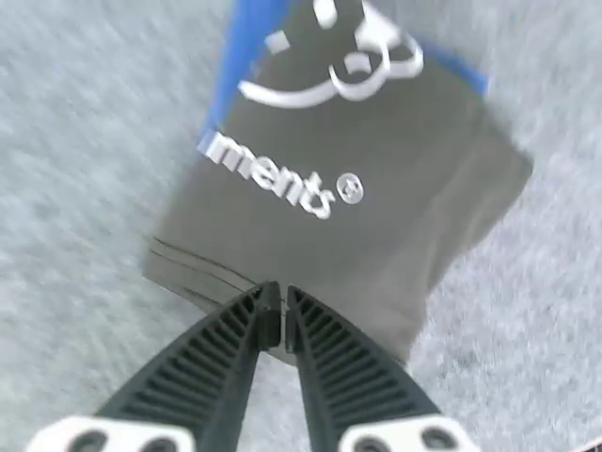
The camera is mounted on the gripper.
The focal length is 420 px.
### What's the depth to the blue shirt at pixel x=231, y=66? [m] Number only.
0.215

### The surface at x=206, y=347 or the folded black shirt at pixel x=358, y=226: which one is nearer the camera?
surface at x=206, y=347

### I'd like the distance from the camera to the surface at x=363, y=248. [m] Number only.
0.225

### Please tell me the depth of the surface at x=288, y=139 as seen from the camera. [m] Number only.
0.209

### Is the surface at x=319, y=235 nearer than 0.093 metres to the camera or not? (yes/no)
No

### Check whether the surface at x=351, y=410 lies at a greater depth than the surface at x=561, y=199. (yes/no)
No

### What's the depth of the surface at x=383, y=227 in this frame? [m] Number only.
0.224

